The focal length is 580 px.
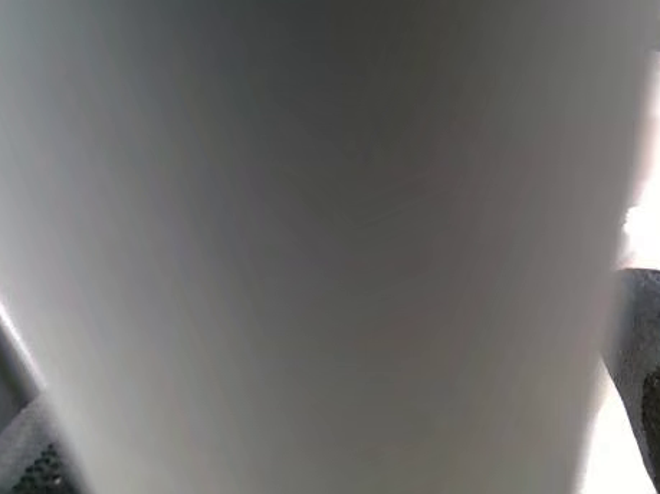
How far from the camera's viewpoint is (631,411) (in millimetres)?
82

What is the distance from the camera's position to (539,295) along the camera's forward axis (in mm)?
55

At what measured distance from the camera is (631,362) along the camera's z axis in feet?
0.24

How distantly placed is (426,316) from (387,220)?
11mm

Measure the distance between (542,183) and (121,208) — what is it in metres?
0.04

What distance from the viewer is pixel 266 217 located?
0.151ft

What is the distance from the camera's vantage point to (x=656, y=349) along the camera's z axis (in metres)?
0.07

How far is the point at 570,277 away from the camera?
56mm

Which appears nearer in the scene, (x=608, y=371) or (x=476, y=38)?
(x=476, y=38)

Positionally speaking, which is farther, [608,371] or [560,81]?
[608,371]

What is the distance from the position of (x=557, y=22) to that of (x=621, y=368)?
0.05 metres

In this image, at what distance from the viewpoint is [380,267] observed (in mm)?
47

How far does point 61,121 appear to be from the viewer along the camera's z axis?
0.04 metres

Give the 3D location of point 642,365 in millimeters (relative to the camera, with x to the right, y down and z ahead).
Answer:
(39, 15, 71)

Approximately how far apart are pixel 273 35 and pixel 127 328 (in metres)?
0.03

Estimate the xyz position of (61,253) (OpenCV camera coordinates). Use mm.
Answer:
(-23, 1, 51)

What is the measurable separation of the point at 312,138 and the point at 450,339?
23 mm

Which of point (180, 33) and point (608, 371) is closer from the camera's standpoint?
point (180, 33)

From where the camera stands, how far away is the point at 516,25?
4.1 centimetres

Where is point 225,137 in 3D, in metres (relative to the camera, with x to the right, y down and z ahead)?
(-0.008, -0.008, 0.044)
